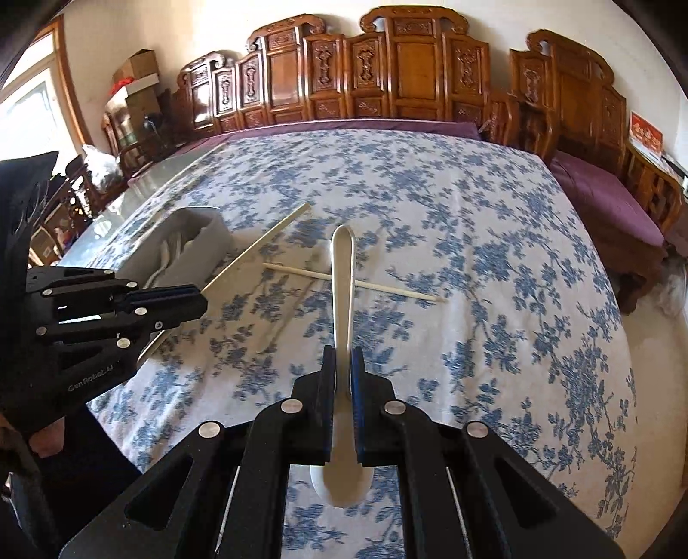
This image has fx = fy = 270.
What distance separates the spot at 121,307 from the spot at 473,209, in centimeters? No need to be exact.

Roughly 41 centimetres.

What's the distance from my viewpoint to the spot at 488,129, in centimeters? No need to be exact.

That's 78 centimetres.

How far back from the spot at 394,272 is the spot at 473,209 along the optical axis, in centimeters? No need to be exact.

6 centimetres more distance.

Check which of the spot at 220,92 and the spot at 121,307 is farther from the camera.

the spot at 220,92

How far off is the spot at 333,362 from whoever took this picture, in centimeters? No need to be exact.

I'd estimate 11 centimetres.

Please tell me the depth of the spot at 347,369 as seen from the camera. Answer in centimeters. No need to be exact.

Somewhere near 12 centimetres.

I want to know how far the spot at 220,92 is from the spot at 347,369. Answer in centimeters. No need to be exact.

My estimate is 191 centimetres.

